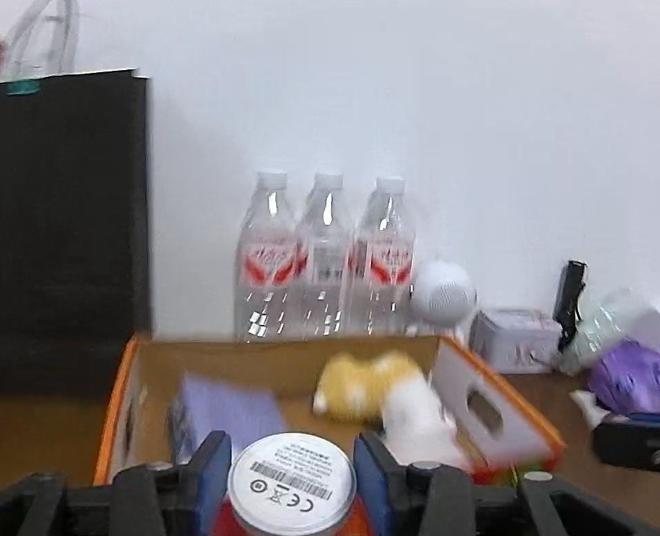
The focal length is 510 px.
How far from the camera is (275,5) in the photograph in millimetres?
538

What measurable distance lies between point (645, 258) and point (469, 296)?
382 millimetres

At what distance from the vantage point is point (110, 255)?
46.0cm

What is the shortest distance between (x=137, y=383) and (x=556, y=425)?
44.5 cm

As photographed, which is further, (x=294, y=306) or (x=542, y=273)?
(x=542, y=273)

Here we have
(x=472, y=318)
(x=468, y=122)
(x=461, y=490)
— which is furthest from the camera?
(x=472, y=318)

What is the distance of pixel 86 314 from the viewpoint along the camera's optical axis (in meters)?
0.469

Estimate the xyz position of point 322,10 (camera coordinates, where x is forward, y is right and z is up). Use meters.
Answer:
(0.550, -0.005, 0.302)

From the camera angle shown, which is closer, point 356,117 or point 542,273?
point 356,117

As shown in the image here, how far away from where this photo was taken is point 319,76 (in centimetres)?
57.2

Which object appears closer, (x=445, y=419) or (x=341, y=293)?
(x=445, y=419)

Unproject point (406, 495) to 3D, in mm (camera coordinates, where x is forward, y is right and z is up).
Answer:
(99, 17, -47)

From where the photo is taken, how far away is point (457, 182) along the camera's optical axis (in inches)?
25.19

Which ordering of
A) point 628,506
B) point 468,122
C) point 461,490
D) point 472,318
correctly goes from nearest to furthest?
point 461,490 → point 628,506 → point 468,122 → point 472,318

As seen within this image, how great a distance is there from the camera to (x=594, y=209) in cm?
69.3

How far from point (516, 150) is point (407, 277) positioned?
0.766ft

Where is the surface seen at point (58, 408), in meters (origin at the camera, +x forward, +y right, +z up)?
(0.465, -0.281, -0.141)

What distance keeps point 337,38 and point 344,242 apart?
0.242 metres

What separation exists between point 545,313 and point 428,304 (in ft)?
0.792

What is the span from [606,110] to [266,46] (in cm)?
48.6

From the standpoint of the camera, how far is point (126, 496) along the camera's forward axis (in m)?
0.082

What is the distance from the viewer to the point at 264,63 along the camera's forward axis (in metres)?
0.555

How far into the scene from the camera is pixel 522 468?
1.116 ft
